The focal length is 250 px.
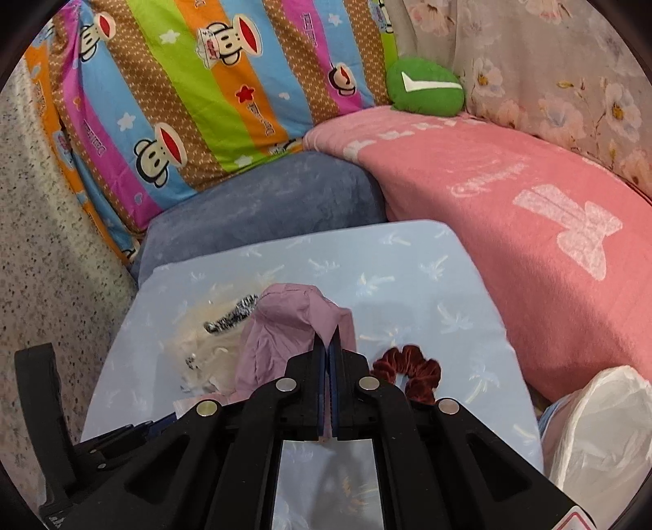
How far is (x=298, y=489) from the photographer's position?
17.3 centimetres

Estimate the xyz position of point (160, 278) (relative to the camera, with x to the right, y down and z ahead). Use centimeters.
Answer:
(-38.0, 0.9, 48.3)

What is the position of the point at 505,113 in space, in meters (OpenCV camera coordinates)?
(0.702, -0.638, 0.659)

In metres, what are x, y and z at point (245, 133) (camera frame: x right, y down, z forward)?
(-0.287, -0.494, 0.752)

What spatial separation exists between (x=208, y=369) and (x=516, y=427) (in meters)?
0.319

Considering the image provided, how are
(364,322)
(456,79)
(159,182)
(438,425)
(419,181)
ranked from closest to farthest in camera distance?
(438,425)
(364,322)
(419,181)
(159,182)
(456,79)

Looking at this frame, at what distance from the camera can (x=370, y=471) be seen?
0.177 metres

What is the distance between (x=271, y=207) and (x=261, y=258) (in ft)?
0.767

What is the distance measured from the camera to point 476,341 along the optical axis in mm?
246

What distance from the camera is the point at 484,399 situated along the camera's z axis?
19.7cm

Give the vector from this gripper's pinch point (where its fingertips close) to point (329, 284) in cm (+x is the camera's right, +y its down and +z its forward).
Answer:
(0.1, -2.3, 22.7)

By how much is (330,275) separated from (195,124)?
71.5 centimetres

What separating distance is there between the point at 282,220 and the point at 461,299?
18.20 inches

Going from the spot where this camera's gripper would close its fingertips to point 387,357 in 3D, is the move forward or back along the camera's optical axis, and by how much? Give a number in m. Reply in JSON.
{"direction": "forward", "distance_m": 0.110}

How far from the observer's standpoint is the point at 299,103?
30.32 inches

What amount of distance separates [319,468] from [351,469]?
0.100 feet

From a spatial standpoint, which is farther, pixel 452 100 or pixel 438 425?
pixel 452 100

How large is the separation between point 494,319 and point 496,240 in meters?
0.141

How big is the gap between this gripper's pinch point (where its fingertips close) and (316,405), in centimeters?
5.6

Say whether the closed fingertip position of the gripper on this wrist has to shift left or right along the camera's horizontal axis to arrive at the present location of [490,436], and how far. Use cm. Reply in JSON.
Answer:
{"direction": "right", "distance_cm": 4.5}

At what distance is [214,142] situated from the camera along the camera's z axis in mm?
717

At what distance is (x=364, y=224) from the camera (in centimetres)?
73.2

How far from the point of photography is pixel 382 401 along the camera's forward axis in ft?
0.229

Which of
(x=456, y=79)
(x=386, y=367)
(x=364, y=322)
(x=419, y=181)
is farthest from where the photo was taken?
(x=456, y=79)

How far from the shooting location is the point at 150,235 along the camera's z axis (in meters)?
0.672

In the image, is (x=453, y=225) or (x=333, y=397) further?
(x=453, y=225)

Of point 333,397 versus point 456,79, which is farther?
point 456,79
